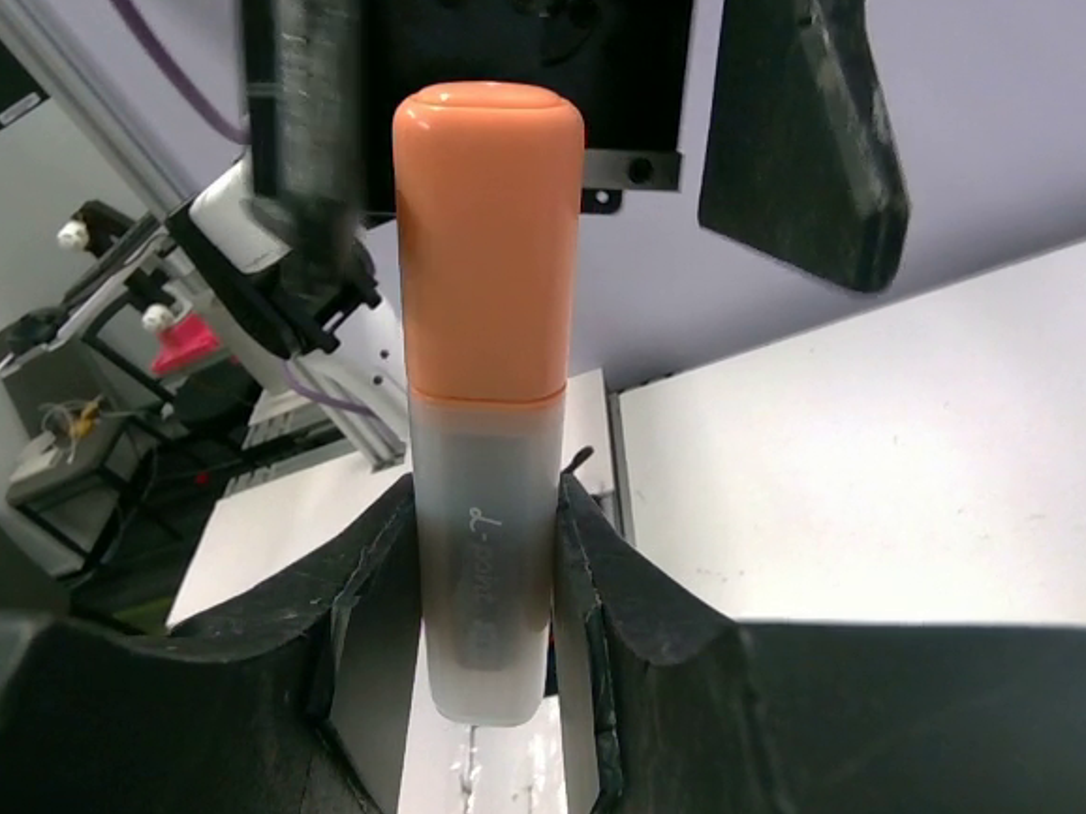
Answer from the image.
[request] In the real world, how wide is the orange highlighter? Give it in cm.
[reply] 2.3
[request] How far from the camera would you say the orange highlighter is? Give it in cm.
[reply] 9.1
